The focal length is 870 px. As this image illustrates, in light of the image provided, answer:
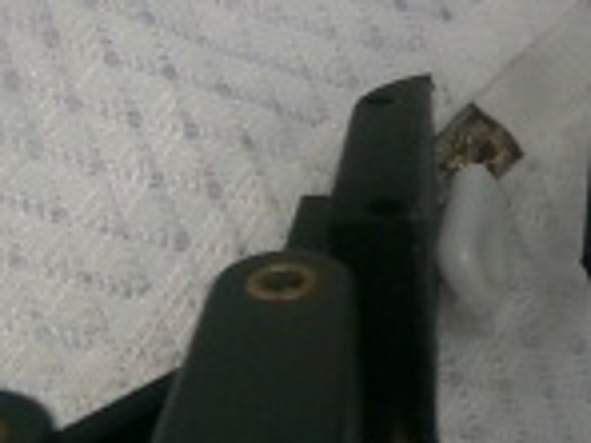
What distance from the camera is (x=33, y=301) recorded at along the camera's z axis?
102 millimetres

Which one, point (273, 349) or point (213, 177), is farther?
point (213, 177)

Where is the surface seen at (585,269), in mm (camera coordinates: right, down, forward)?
(39, 7, 112)

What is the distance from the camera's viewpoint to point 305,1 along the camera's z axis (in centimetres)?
11.9

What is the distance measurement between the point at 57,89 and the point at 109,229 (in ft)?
0.06

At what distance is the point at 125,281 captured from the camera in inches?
4.10

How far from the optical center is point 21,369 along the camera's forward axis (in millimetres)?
100

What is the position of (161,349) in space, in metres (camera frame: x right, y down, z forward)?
(-0.014, 0.014, 0.102)

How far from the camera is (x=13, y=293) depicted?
0.10 meters

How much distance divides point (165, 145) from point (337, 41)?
0.090 feet

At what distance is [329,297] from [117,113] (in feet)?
0.15

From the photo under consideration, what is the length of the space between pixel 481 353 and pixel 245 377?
52 mm

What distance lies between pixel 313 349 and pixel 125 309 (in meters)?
0.04

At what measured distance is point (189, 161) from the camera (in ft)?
0.36

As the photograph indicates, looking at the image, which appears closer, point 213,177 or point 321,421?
point 321,421

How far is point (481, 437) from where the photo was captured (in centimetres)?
10.6

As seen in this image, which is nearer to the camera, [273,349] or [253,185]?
[273,349]

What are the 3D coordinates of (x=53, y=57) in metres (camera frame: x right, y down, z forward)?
(-0.028, -0.020, 0.109)

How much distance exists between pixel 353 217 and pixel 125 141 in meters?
0.04

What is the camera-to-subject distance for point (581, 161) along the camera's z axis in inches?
4.56

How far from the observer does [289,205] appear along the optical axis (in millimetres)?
110
